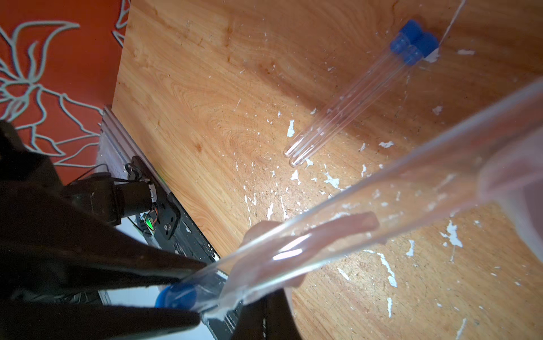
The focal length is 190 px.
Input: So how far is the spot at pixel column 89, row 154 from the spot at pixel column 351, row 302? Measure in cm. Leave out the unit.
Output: 76.7
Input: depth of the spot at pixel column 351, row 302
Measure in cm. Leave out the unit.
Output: 21.0
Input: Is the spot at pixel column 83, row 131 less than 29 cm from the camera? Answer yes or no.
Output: no
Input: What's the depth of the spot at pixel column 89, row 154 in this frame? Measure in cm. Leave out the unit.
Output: 59.1
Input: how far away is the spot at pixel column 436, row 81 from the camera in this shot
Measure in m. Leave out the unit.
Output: 0.162
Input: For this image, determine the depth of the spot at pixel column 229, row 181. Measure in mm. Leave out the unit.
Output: 298
